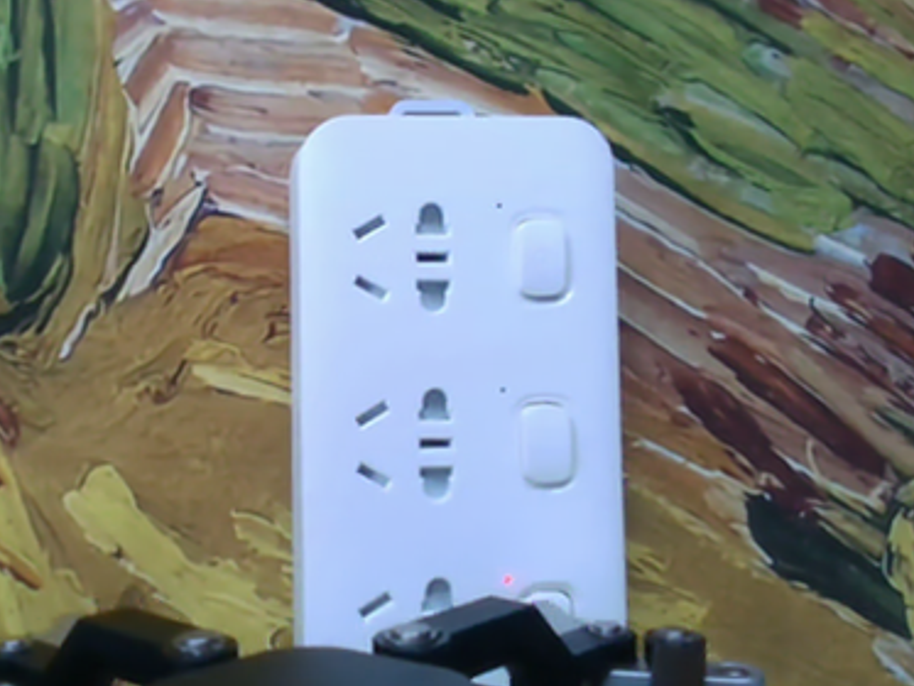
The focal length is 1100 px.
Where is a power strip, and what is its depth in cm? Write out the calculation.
Location: (457, 376)
Endpoints: (292, 376), (618, 370)
Size in pixels = √((618 − 292)² + (376 − 370)²) = 326 px
Actual size ≈ 7.3 cm
Depth = focal length × actual size / size in pixels = 1100 × 7.3 / 326 = 24.6 cm
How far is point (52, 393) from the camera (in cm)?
26.3
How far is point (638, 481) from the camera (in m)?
0.278
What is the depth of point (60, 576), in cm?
26.1
